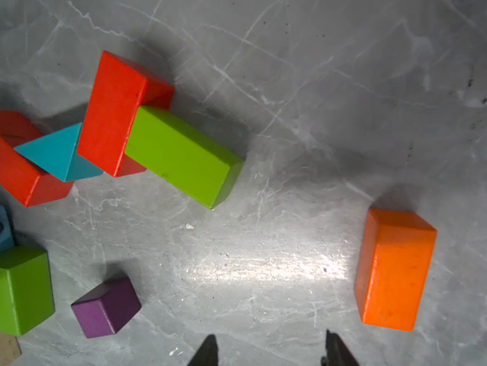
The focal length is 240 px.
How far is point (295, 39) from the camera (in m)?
0.141
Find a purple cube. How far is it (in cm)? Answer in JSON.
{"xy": [104, 309], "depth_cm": 18.1}
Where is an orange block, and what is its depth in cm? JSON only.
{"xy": [399, 240], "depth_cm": 12.9}
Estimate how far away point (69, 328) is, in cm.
23.4
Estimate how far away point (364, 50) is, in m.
0.136
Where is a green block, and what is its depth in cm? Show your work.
Location: (14, 273)
Edges: (10, 249), (27, 331)
Apparent span = sqrt((27 - 10)^2 + (331 - 249)^2) = 84 px
Real span: about 6.8 cm
Depth = focal length * real span / apparent span = 240 * 6.8 / 84 = 19.4 cm
